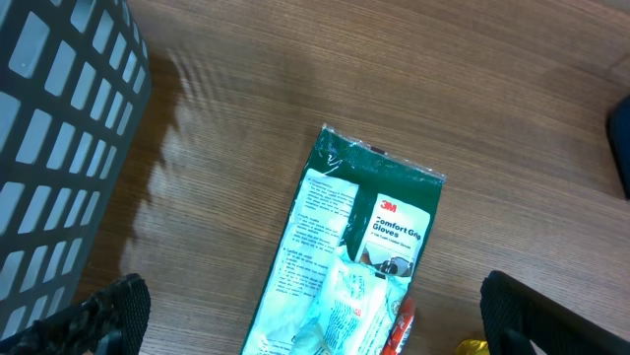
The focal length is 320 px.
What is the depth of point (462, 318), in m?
0.317
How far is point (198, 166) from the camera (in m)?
0.302
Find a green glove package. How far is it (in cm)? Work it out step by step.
Position in the image: (364, 207)
Edges: (282, 238), (409, 282)
Apparent span = sqrt((409 - 282)^2 + (282 - 238)^2) = 134 px
Real span: about 12.5 cm
Depth = focal length * real span / apparent span = 320 * 12.5 / 134 = 29.9 cm
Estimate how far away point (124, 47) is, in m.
0.218
